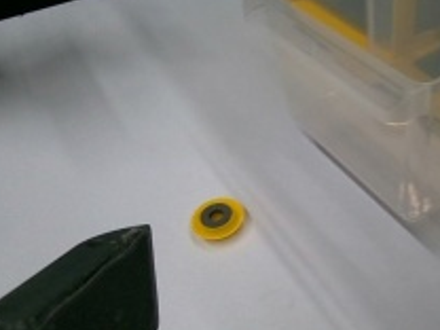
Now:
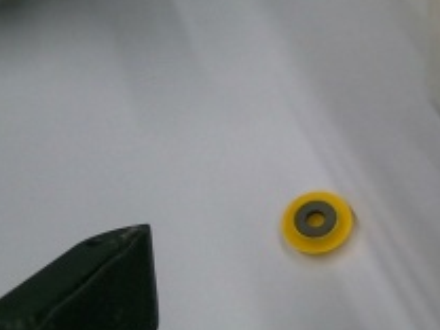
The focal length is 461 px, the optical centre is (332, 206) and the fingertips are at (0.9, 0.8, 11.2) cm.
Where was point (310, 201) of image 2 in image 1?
[211, 205]
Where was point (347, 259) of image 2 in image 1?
[243, 241]
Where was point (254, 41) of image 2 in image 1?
[162, 100]
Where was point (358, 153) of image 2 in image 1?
[248, 170]
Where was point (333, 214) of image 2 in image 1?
[229, 211]
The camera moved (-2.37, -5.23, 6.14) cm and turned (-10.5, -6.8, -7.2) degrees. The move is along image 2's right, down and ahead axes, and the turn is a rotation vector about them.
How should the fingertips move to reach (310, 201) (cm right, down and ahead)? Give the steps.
Same point in image 1: (211, 205)
Lens distortion: small
Without the rotation = (211, 205) rotated by (10.5, 6.8, 7.2) degrees = (273, 109)
Shift in y = 109 - 201 = -92 px
Pixels from centre = 109 - 206 = -97 px
Depth = (focal length * move down - pixels from centre * move ahead) / shift = (461 * (-5.23) - (-97) * 6.14) / (-92) = (-2411.03 - (-595.58)) / (-92) = -1815.45 / (-92) = 19.7 cm
Right of the camera = (x - centre x) * depth / focal length = (310 - 332) * 19.7 / 461 = -0.9 cm
Down from the camera = (y - centre y) * depth / focal length = (201 - 206) * 19.7 / 461 = -0.2 cm
Offset = (right, down, depth) - fingertips = (-0.9, -0.2, 19.7) - (0.9, 0.8, 11.2) = (-1.8, -1.0, 8.5) cm
Between the fingers? no
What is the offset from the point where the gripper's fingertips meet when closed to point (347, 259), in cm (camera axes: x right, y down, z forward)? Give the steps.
Same point in image 1: (243, 241)
Lens distortion: small
Without the rotation = (243, 241) rotated by (10.5, 6.8, 7.2) degrees = (300, 149)
Shift in y = 149 - 259 = -110 px
Pixels from centre = 149 - 206 = -57 px
Depth = (focal length * move down - pixels from centre * move ahead) / shift = (461 * (-5.23) - (-57) * 6.14) / (-110) = (-2411.03 - (-349.98)) / (-110) = -2061.05 / (-110) = 18.7 cm
Right of the camera = (x - centre x) * depth / focal length = (347 - 332) * 18.7 / 461 = 0.6 cm
Down from the camera = (y - centre y) * depth / focal length = (259 - 206) * 18.7 / 461 = 2.1 cm
Offset = (right, down, depth) - fingertips = (0.6, 2.1, 18.7) - (0.9, 0.8, 11.2) = (-0.3, 1.3, 7.5) cm
Between the fingers? no
